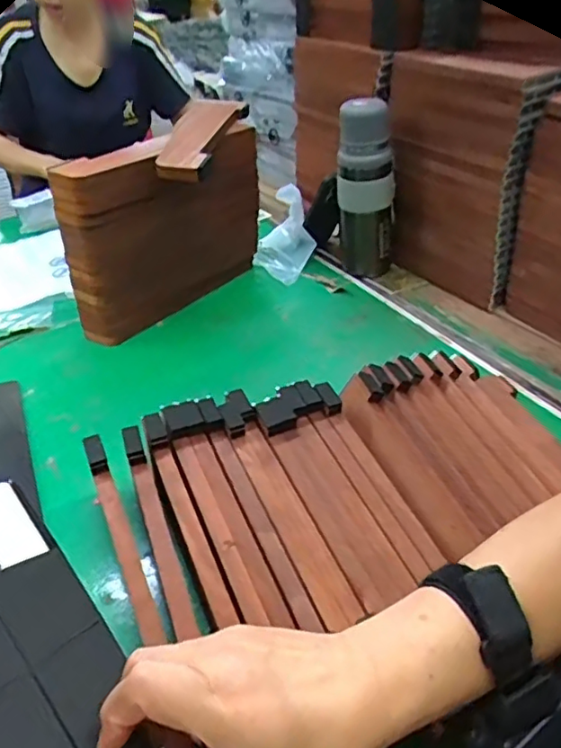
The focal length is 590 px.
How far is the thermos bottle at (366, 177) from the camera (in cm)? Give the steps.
Edge pixels: (365, 97), (365, 278)
Real span ≈ 26.5 cm
Span in the image = 278 - 97 = 181 px
Depth = focal length * real span / span in the image = 590 * 26.5 / 181 = 86.4 cm
